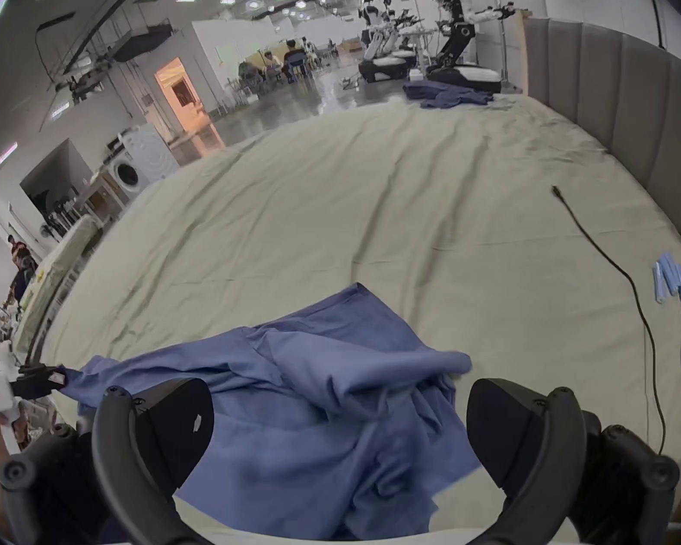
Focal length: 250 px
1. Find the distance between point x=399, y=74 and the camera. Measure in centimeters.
Maybe 286.1 centimeters.
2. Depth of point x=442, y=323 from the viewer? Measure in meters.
It's roughly 0.246 meters from the lens.
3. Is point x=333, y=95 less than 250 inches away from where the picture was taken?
yes
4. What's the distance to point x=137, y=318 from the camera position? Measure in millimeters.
Roughly 379 millimeters.
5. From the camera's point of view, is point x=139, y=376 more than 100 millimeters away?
yes
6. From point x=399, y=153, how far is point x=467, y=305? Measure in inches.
Roughly 15.1 inches in a straight line.
